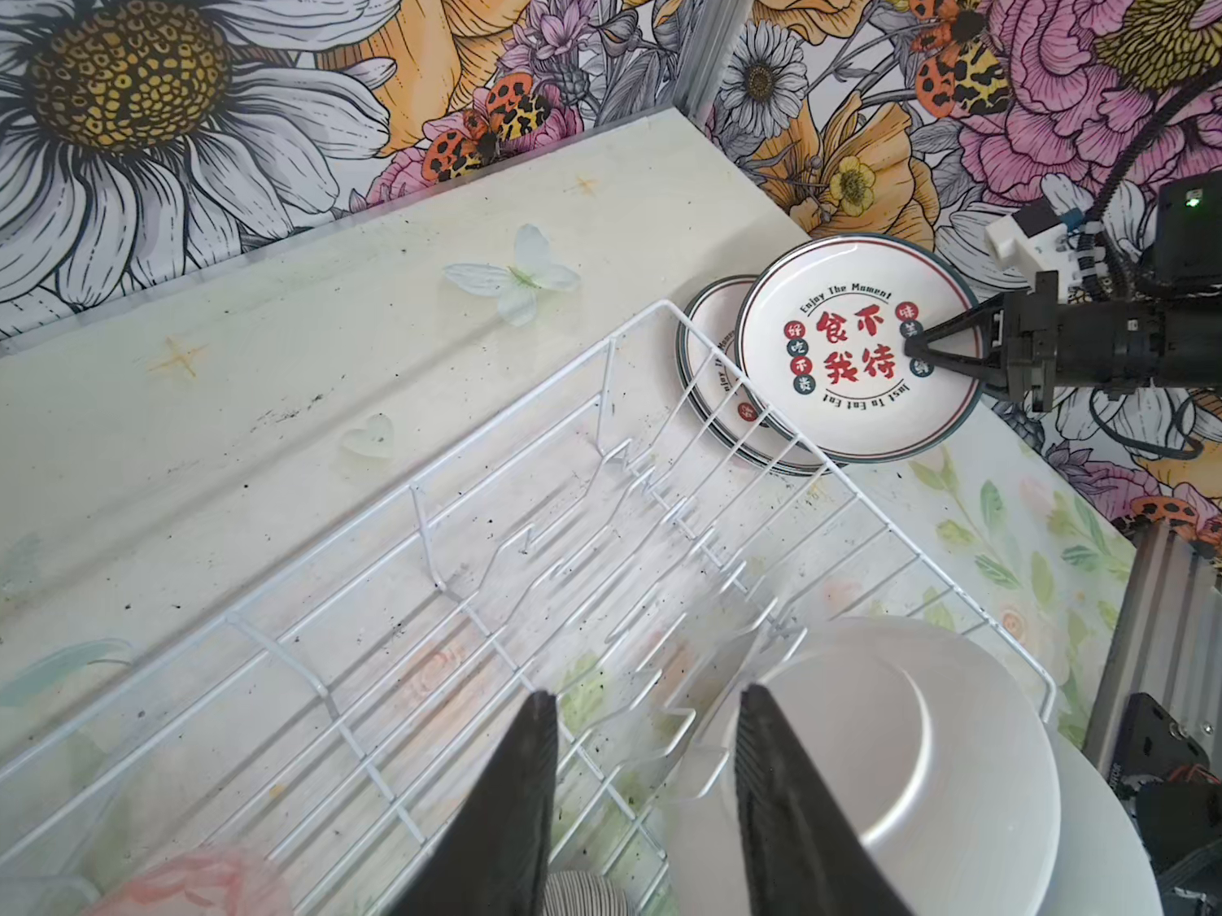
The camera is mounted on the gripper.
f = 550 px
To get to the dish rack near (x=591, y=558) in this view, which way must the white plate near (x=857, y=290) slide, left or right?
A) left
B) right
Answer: A
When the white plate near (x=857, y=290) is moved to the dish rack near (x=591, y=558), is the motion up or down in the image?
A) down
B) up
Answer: A
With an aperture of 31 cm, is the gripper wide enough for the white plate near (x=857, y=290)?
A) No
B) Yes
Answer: B
